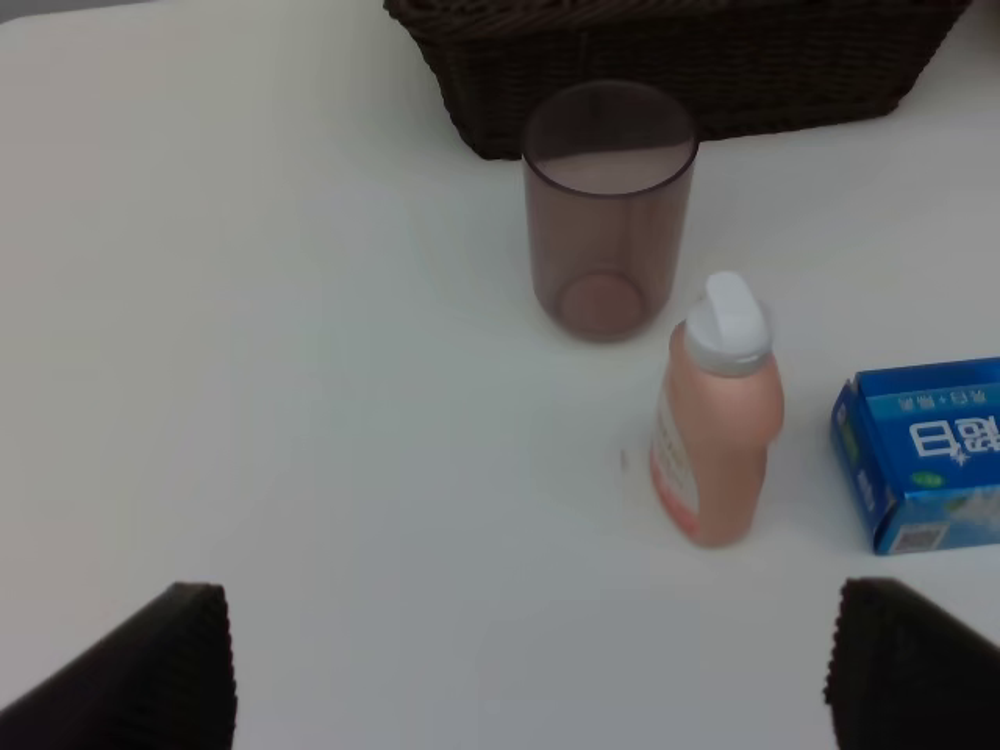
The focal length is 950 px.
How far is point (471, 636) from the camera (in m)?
0.368
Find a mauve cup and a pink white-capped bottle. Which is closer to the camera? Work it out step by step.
Mauve cup: pixel (608, 205), depth ≈ 36.3 cm
Pink white-capped bottle: pixel (717, 424), depth ≈ 31.9 cm
Compare the depths: 31.9 < 36.3
Closer: pink white-capped bottle
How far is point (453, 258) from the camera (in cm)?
48.4
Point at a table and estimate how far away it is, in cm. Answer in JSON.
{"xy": [236, 392], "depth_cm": 43.8}
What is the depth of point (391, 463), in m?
0.414
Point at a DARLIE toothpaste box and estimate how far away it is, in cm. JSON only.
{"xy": [930, 453], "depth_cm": 35.2}
